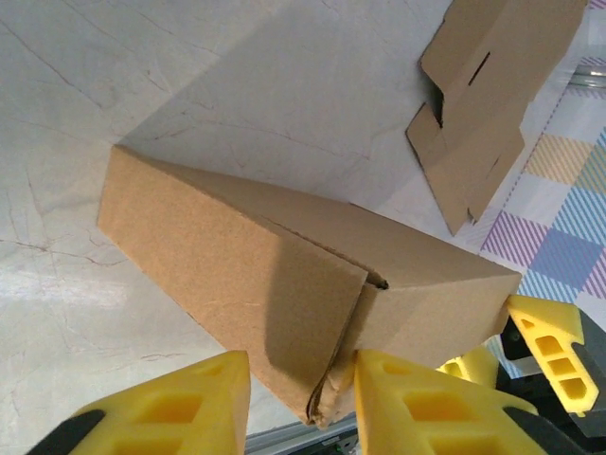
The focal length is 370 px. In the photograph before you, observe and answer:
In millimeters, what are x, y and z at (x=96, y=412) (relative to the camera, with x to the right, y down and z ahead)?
(-34, 31, 62)

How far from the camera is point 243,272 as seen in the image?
0.352ft

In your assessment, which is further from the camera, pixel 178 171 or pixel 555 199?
pixel 555 199

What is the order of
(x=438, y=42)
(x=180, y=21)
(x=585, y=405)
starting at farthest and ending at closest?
(x=438, y=42), (x=585, y=405), (x=180, y=21)

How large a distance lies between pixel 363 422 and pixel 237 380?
0.028m

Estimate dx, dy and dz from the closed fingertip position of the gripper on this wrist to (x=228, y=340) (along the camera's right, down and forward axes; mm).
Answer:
(-21, -2, 18)

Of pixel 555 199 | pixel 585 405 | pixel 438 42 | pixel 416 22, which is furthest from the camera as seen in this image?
pixel 555 199

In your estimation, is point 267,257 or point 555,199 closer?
point 267,257

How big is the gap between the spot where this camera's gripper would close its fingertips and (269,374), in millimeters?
11

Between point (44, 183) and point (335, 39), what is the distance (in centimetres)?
18.3

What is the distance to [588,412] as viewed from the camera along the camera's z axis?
7.45 inches

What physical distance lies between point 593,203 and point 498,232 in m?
0.163

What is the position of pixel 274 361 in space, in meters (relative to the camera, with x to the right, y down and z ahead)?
(-0.006, 0.035, 0.098)

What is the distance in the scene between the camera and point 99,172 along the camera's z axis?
167 millimetres

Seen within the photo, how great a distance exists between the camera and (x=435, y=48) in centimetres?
31.0

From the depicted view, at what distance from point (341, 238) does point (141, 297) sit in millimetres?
138

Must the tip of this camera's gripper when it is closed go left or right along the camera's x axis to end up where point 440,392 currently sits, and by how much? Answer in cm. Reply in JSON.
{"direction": "right", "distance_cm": 2.6}

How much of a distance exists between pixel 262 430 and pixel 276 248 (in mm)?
337

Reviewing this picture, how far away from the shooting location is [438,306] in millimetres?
119

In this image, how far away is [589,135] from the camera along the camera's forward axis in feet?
2.301

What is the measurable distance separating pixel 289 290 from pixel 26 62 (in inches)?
5.07

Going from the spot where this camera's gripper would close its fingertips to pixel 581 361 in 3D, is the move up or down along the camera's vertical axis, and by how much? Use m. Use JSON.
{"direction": "down", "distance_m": 0.033}

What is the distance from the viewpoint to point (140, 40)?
157mm

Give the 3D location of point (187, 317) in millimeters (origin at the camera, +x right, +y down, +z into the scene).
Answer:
(-71, 57, 239)

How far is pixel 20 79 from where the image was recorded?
0.442 feet

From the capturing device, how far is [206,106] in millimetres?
191

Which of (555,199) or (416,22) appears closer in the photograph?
(416,22)
